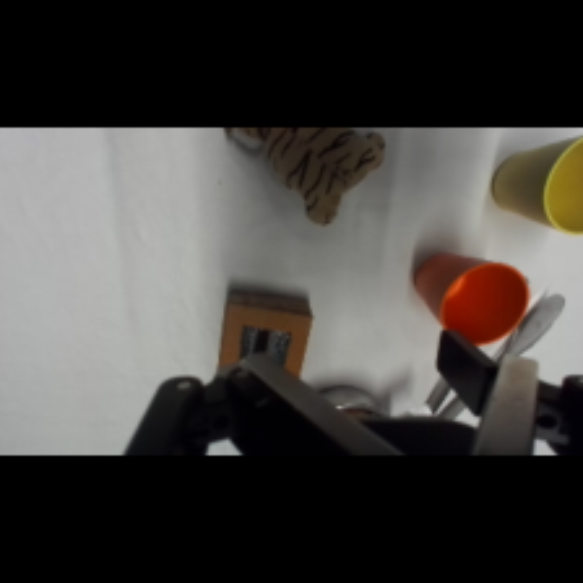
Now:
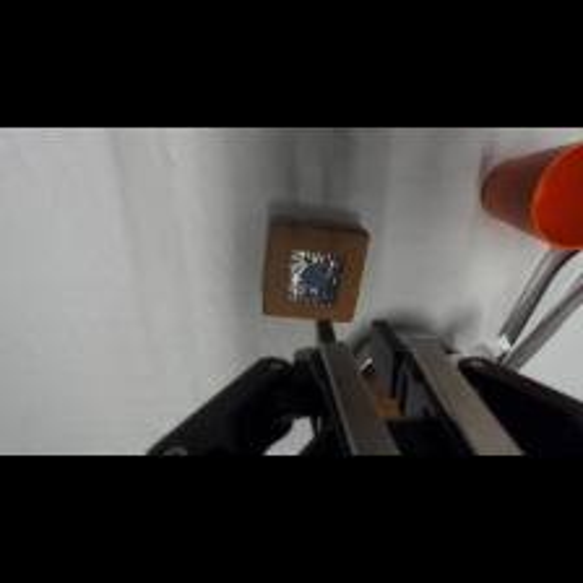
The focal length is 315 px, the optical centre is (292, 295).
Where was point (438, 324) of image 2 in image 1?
[377, 386]
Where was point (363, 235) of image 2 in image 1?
[306, 316]
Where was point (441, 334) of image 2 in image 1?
[379, 395]
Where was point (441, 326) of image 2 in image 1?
[379, 388]
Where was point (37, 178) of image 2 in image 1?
[14, 245]
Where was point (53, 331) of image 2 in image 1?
[19, 379]
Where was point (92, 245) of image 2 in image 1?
[62, 305]
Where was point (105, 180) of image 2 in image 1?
[78, 251]
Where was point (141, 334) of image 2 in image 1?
[104, 384]
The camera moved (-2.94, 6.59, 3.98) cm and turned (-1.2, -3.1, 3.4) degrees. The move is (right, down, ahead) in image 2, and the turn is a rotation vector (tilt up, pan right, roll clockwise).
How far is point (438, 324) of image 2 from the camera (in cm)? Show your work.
Same point in image 1: (377, 386)
Lens distortion: small
With the camera's turn undone = (377, 386) rotated by (1.2, 3.1, -3.4) degrees = (400, 375)
Parallax in y = 375 - 324 = 51 px
Pixels from centre = 375 - 295 = 80 px
Depth = (focal length * move down - pixels from centre * move ahead) / parallax = (315 * 6.59 - 80 * 3.98) / 51 = (2075.85 - 318.4) / 51 = 1757.45 / 51 = 34.5 cm
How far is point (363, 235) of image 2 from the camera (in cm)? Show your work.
Same point in image 1: (306, 316)
Lens distortion: small
With the camera's turn undone = (306, 316) rotated by (1.2, 3.1, -3.4) degrees = (324, 308)
Parallax in y = 308 - 235 = 73 px
Pixels from centre = 308 - 295 = 13 px
Depth = (focal length * move down - pixels from centre * move ahead) / parallax = (315 * 6.59 - 13 * 3.98) / 73 = (2075.85 - 51.74) / 73 = 2024.11 / 73 = 27.7 cm
